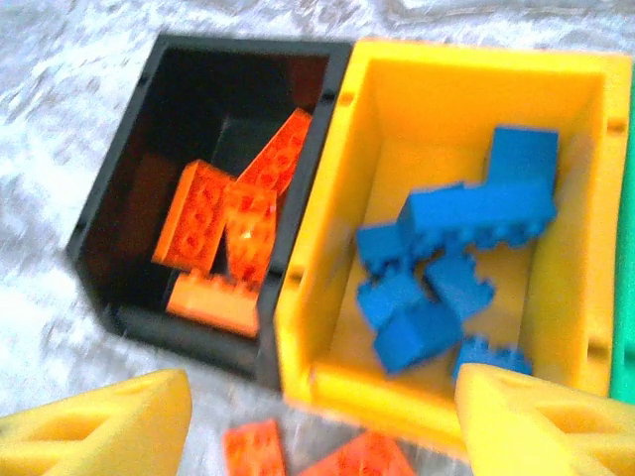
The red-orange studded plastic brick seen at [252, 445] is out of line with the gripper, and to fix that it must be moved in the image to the right.
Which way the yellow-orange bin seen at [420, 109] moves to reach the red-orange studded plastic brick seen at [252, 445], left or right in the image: left.
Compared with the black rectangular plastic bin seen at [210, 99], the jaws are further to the right in the image.
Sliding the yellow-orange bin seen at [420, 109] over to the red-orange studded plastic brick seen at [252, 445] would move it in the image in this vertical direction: down.
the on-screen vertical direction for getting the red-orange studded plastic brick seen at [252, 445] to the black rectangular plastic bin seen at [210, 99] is up
